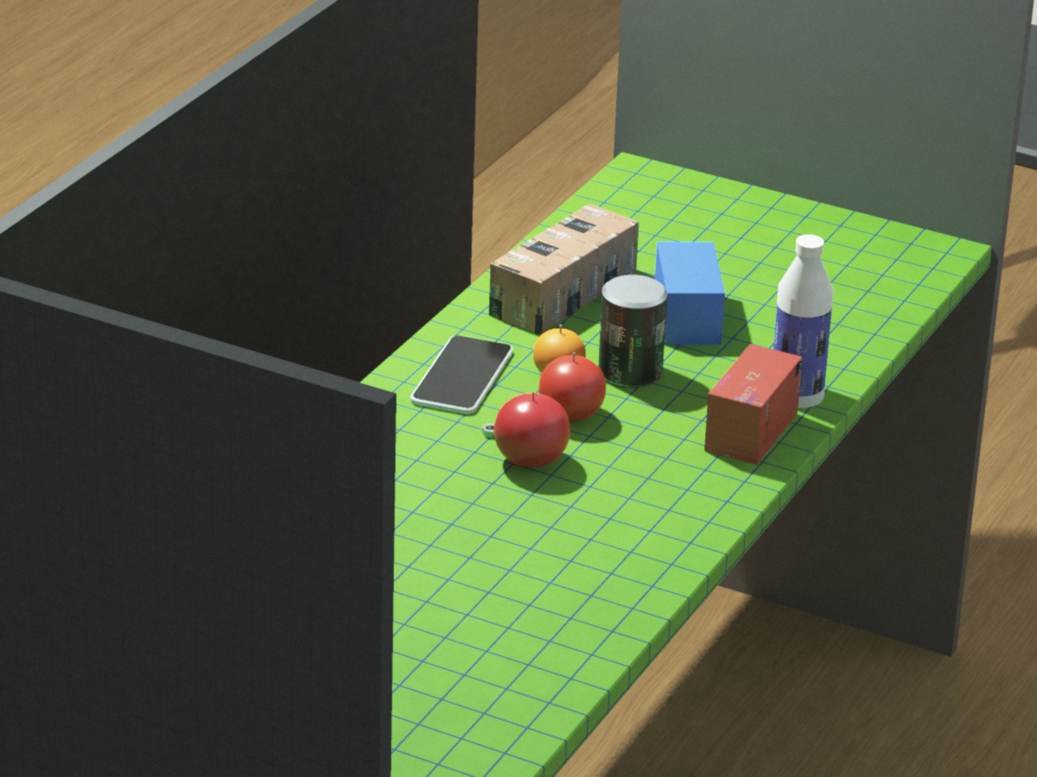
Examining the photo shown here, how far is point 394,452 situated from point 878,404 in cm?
173.7

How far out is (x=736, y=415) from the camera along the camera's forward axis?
3.597 meters

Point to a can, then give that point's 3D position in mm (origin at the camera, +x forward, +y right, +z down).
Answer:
(633,331), at (3710, 128, -64)

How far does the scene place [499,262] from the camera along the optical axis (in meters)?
3.852

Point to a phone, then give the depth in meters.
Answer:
[461, 375], 3.748 meters

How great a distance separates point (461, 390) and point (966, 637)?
3.360ft

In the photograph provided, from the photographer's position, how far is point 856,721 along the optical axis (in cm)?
425.3

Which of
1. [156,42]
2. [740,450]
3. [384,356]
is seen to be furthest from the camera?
[156,42]

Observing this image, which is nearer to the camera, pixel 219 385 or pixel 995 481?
pixel 219 385

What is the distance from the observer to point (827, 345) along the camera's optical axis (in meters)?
3.705

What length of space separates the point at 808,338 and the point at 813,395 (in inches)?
3.03

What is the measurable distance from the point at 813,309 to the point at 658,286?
7.26 inches

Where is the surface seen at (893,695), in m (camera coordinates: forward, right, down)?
(4.305, 0.489, 0.400)

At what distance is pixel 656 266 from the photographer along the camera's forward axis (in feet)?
12.856

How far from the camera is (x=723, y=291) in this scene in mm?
3810

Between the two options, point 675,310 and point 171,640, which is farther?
point 675,310

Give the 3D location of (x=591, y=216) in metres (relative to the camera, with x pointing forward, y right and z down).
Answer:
(3.960, 0.087, -0.206)

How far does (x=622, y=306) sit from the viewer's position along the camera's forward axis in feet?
12.131

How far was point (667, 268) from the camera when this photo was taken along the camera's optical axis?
3.853 meters
